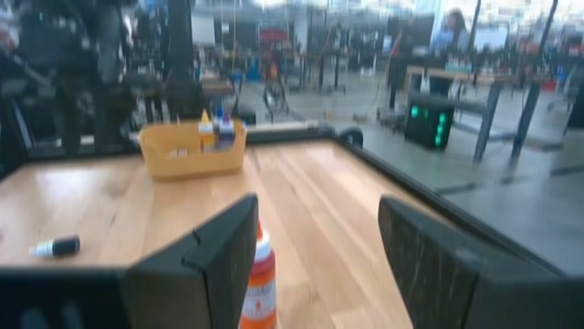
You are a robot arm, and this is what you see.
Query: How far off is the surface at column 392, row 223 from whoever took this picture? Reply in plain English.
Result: About 0.09 m.
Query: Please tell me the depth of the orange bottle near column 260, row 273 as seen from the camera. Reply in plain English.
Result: Estimated at 0.24 m.
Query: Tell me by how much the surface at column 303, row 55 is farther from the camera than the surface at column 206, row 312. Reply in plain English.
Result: The gap is 4.61 m.
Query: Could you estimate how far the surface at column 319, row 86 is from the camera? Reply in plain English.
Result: About 4.92 m.
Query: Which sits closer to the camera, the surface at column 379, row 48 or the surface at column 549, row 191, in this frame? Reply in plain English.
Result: The surface at column 549, row 191 is nearer.
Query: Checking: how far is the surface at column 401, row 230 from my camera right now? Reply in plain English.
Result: Roughly 0.09 m from the viewpoint.
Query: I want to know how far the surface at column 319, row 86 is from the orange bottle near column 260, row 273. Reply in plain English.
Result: I'd say 4.90 m.
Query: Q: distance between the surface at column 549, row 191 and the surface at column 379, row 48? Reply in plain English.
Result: Looks like 2.96 m.
